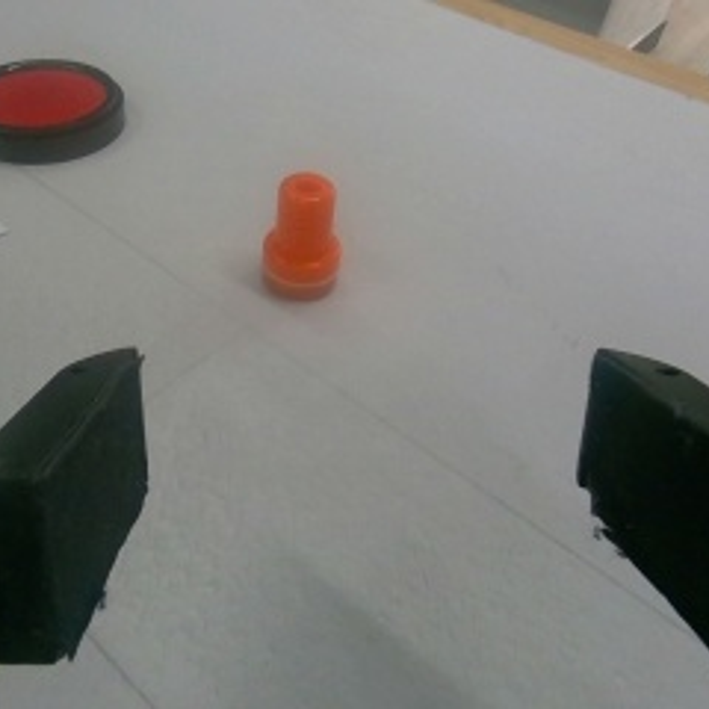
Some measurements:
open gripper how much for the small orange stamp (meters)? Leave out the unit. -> 0.024
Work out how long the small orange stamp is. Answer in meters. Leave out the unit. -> 0.040
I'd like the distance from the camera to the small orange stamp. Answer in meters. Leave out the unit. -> 0.199
